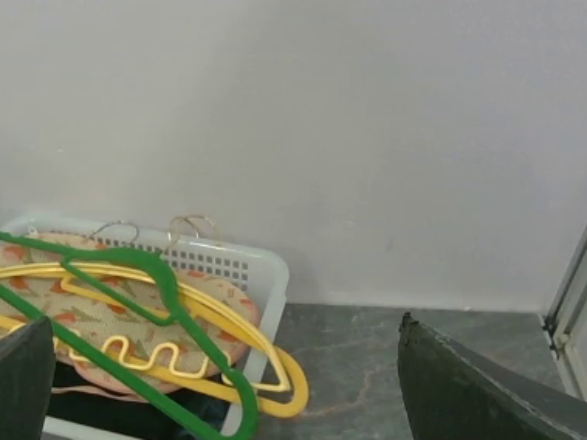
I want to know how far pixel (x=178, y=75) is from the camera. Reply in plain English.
The depth of pixel (x=178, y=75) is 59.6 cm.

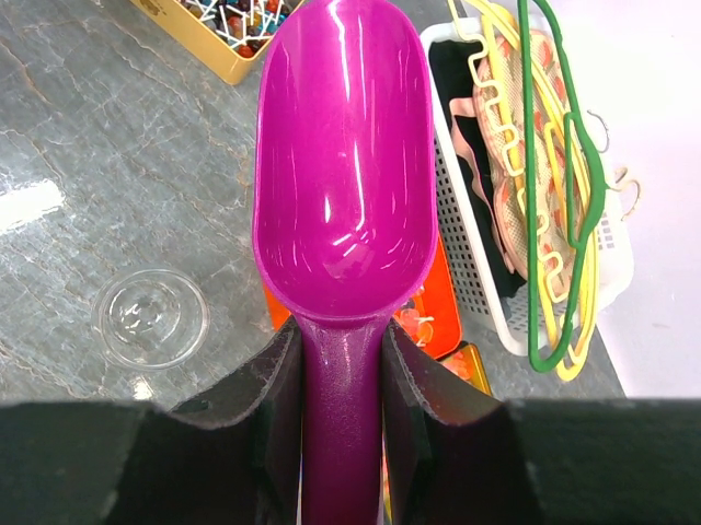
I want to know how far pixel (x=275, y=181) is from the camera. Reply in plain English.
The depth of pixel (x=275, y=181) is 13.6 cm.

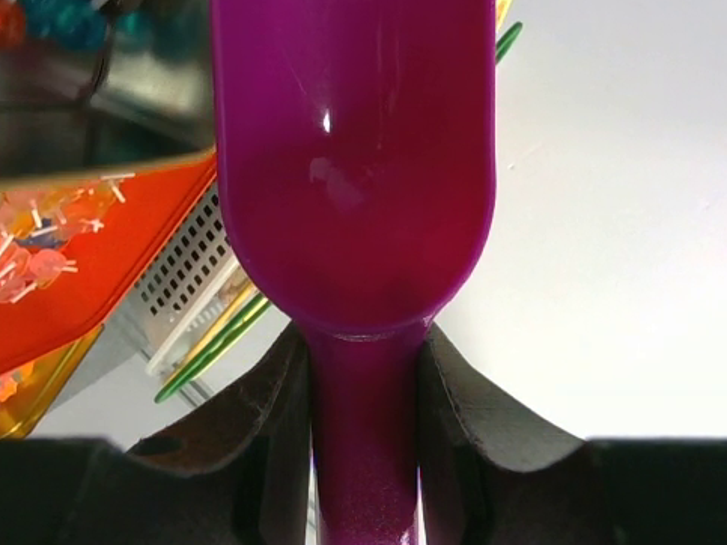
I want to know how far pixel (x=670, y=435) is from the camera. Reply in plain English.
The depth of pixel (x=670, y=435) is 61.5 cm.

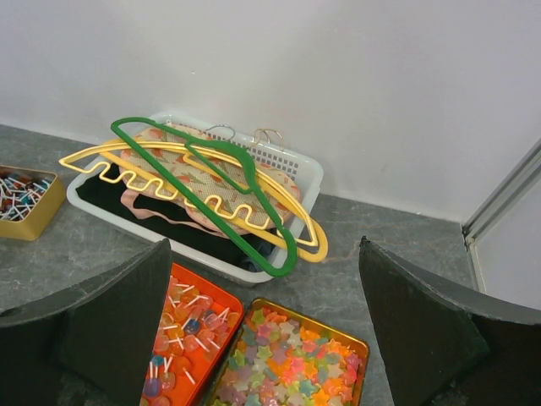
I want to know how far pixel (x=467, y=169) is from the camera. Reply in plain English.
The depth of pixel (x=467, y=169) is 58.6 cm.

